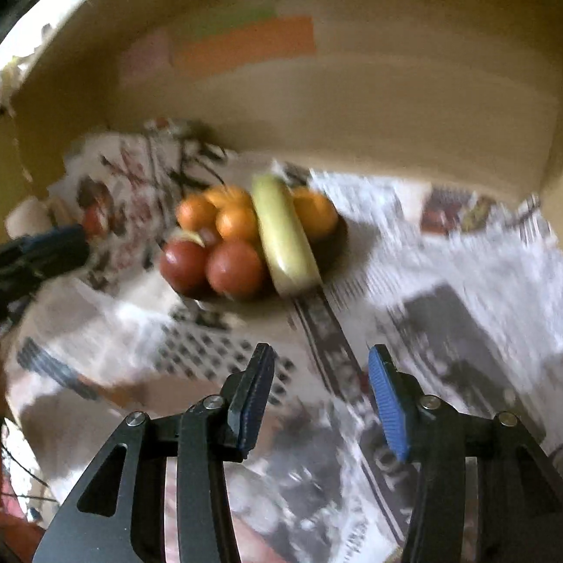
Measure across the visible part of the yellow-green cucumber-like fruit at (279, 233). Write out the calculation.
Actual size: about 3.4 cm
Opposite edges: (261, 240), (302, 226)
Size in pixels = sqrt((302 - 261)^2 + (240 - 226)^2) = 43 px
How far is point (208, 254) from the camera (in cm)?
21.1
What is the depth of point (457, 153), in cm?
27.7
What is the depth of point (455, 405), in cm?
15.3
